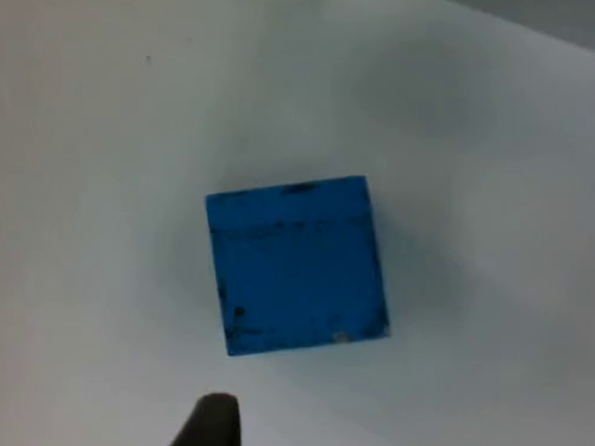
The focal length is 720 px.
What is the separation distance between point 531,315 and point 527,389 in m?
0.026

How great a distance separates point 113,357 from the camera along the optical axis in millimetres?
257

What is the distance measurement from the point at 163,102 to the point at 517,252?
139 mm

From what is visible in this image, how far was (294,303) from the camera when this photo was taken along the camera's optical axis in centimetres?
21.0

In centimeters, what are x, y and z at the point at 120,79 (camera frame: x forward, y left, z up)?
(26.6, 6.5, 5.3)

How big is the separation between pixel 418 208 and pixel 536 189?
4.3cm

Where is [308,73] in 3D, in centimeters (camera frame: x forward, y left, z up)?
(26.9, -0.4, 5.5)

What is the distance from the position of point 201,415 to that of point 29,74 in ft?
0.649

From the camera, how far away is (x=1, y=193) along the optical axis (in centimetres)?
26.1

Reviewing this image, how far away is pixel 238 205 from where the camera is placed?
21.5cm

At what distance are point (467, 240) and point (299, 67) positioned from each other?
0.288 ft

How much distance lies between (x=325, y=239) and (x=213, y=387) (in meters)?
0.079

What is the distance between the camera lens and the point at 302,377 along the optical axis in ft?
0.845

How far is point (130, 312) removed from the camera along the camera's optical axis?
0.258m

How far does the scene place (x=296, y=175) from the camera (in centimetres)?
26.5

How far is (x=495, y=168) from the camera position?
26.7cm

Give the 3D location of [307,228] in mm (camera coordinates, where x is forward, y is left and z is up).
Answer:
(213, -3, -2)

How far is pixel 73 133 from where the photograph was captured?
0.263m
